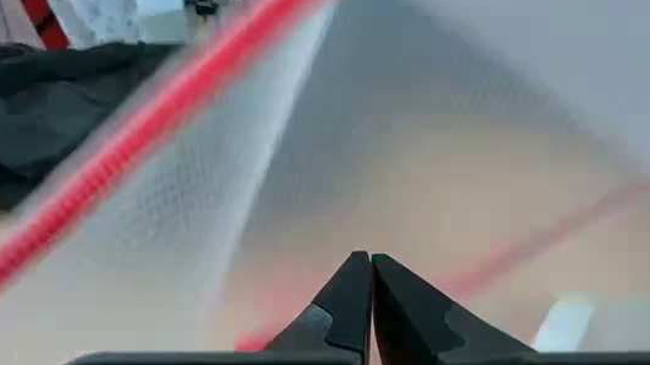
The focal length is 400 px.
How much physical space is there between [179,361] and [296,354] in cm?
1.0

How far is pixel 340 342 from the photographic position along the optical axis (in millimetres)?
59

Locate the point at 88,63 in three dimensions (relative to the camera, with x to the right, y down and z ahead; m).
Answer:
(-0.306, -0.154, 0.528)

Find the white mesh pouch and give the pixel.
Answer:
(456, 138)

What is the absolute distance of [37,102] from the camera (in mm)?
423

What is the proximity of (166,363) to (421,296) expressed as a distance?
0.053 m

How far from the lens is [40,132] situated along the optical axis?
1.117ft

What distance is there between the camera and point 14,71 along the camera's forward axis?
0.467 m

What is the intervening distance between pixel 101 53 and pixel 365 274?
1.918ft

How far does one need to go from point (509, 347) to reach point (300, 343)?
0.031 meters

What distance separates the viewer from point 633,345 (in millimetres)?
196

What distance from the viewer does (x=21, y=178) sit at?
0.300m

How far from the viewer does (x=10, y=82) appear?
456mm

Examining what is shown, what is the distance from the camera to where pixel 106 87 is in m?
0.479

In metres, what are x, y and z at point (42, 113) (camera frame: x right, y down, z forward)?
(-0.275, -0.067, 0.395)
